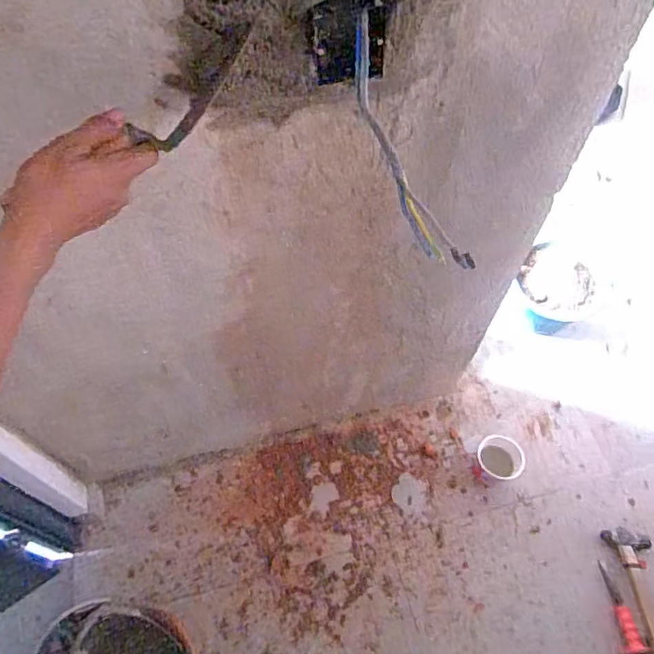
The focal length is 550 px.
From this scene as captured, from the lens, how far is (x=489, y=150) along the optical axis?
27.37 inches

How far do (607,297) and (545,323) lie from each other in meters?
0.19

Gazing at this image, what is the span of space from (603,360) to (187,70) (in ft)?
4.43

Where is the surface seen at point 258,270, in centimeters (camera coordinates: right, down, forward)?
(-9.8, -8.1, 77.9)

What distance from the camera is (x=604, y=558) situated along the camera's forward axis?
123.9 cm

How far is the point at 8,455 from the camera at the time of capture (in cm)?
97.6

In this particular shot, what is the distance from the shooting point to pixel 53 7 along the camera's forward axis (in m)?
0.44

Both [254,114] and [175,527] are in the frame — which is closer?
[254,114]

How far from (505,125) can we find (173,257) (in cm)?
44.5

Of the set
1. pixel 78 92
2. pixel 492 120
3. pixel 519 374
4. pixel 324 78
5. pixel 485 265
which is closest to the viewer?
pixel 78 92

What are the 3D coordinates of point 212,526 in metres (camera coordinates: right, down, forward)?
(-0.272, 0.473, 1.279)

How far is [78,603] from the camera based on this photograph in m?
1.18

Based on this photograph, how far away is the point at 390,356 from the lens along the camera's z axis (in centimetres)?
111.9

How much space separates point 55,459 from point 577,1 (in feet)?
3.69

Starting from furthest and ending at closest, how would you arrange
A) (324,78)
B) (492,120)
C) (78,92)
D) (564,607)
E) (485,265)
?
(564,607), (485,265), (492,120), (324,78), (78,92)

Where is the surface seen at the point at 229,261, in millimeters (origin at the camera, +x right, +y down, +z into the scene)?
(-135, -89, 750)

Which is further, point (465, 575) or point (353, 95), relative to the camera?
point (465, 575)

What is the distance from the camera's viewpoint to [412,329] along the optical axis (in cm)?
104.0

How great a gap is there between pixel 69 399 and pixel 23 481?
236 millimetres

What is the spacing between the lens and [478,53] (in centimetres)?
58.1

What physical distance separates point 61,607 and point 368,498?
28.87 inches

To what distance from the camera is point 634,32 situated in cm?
59.9
